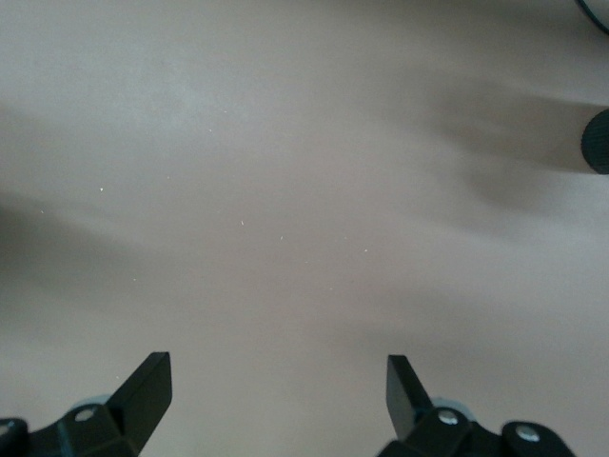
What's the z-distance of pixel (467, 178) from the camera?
53.8 centimeters

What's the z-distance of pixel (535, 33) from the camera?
50.4 centimeters

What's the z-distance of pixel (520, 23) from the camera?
50.2 centimeters

